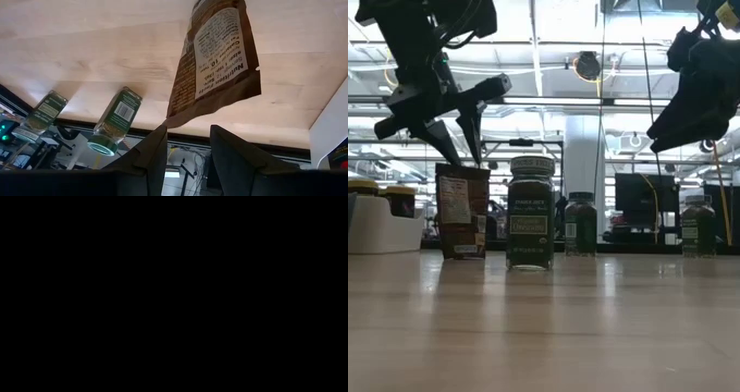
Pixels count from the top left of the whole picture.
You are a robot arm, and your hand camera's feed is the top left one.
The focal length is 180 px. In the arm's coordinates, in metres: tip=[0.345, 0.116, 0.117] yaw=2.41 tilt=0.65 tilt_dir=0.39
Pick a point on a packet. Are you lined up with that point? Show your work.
Packet: at (215, 56)
Spot straight below the gripper: (222, 27)
Error right in the picture ~ 0.003 m
Error up in the picture ~ 0.027 m (as if seen from straight overhead; perspective puts the point's pixel below the landing spot)
Picture right, in the arm's axes = (cos(yaw), sin(yaw)) = (cos(2.41), sin(2.41)) = (-0.744, 0.668)
Picture up, in the arm's axes = (-sin(yaw), cos(yaw)) = (-0.668, -0.744)
Move = error right * picture right + error up * picture up = 0.003 * (-0.744, 0.668) + 0.027 * (-0.668, -0.744) = (-0.020, -0.018) m
New position = tip + move = (0.345, 0.116) + (-0.020, -0.018) = (0.325, 0.098) m
Length of the move = sqrt((-0.020)**2 + (-0.018)**2) = 0.027 m
Lined up (within 0.02 m)? 0.027 >= 0.02, so no
